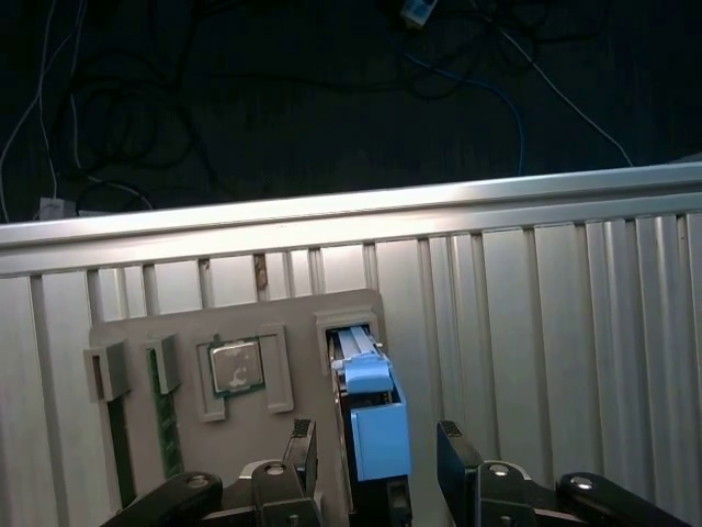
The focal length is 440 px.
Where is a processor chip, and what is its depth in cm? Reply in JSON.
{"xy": [236, 365], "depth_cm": 29.8}
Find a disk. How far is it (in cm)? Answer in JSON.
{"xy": [368, 376], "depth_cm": 15.3}
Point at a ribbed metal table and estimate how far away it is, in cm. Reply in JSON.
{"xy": [547, 329], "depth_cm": 32.5}
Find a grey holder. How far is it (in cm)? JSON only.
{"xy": [286, 318], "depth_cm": 30.8}
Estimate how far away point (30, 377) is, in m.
0.308
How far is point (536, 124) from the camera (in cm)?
117.8
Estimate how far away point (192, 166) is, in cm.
114.0
